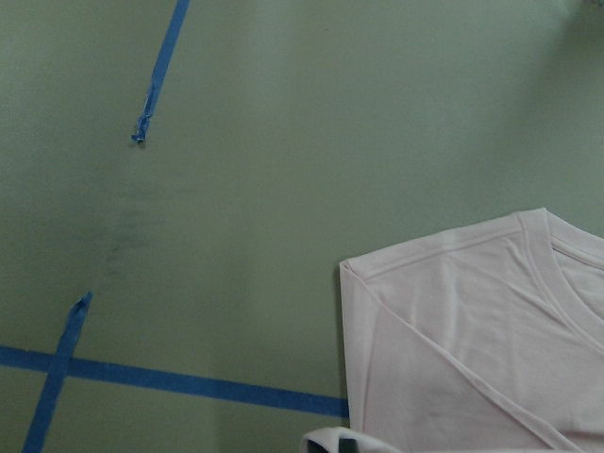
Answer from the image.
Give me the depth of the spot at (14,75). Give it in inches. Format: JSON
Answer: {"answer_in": 11.1}
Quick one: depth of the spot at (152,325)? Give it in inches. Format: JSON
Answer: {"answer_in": 9.1}
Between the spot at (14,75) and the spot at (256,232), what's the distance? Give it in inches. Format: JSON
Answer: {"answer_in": 7.5}
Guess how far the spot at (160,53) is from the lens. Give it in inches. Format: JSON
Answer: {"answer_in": 11.8}
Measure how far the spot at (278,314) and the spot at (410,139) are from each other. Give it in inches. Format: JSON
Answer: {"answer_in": 5.8}
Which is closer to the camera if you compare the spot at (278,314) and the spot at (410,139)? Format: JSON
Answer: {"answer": "spot at (278,314)"}
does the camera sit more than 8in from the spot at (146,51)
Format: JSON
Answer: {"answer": true}
